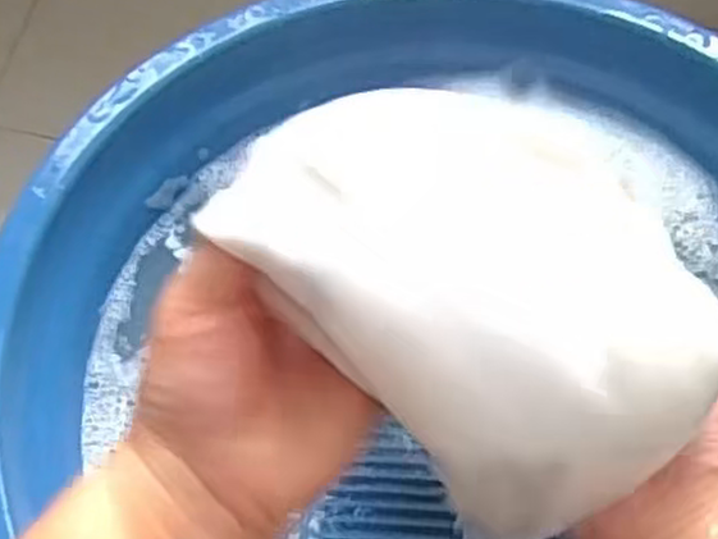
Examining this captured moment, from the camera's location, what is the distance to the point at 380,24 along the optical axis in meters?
0.582

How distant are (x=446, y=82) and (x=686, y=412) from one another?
1.112 feet

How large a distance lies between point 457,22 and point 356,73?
70 mm

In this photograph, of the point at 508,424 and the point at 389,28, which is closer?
the point at 508,424

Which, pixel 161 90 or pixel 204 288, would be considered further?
pixel 161 90

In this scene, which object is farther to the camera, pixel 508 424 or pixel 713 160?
pixel 713 160

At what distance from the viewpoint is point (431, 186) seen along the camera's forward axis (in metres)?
0.265

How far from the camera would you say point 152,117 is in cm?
54.2

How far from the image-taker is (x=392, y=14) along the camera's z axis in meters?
0.581

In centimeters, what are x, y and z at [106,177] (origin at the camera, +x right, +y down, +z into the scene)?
(-14.2, -5.2, 52.5)

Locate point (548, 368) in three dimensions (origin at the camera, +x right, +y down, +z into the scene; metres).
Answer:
(0.053, 0.028, 0.267)

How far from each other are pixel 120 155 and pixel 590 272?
1.062ft

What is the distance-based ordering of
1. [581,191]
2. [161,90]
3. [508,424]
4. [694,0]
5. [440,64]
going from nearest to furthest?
[508,424]
[581,191]
[161,90]
[440,64]
[694,0]

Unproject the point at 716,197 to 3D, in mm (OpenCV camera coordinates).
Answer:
(214, -43, 573)

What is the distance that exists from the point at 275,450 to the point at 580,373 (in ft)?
0.303

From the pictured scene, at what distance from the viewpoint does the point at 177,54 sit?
549mm

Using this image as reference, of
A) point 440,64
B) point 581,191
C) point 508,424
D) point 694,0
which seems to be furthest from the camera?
point 694,0

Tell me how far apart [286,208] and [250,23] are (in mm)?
321

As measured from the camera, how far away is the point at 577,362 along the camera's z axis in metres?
0.272

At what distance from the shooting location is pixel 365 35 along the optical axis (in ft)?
1.912

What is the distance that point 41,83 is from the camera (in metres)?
1.079

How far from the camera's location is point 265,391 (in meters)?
0.282

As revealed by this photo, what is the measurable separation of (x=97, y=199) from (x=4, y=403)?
0.425ft
